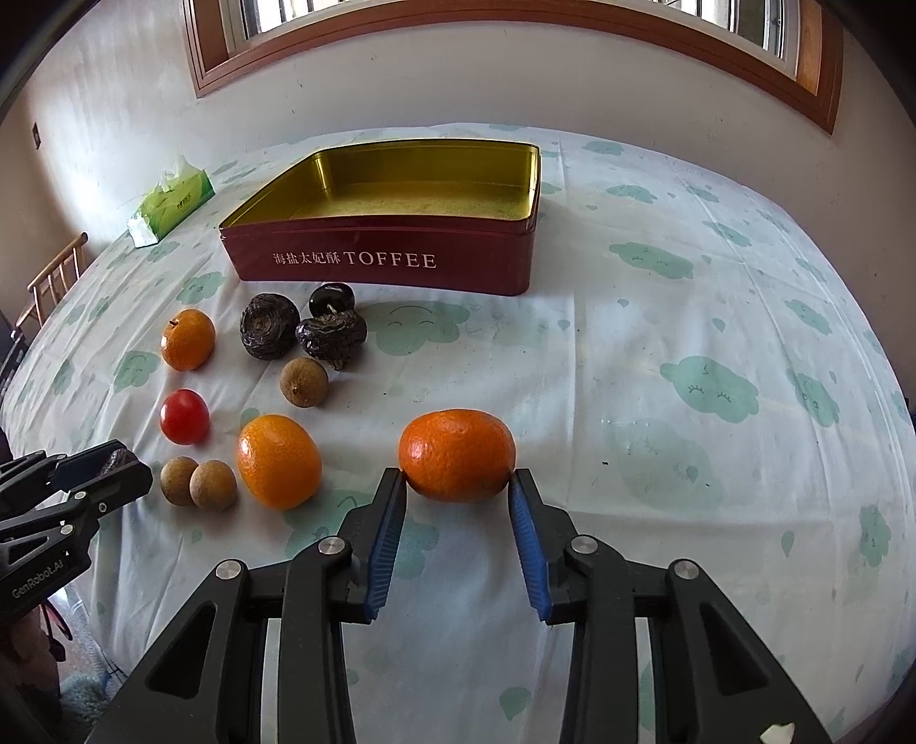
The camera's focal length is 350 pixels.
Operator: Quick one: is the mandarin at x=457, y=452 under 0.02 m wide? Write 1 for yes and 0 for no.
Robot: 0
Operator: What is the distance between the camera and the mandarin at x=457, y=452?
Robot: ~105 mm
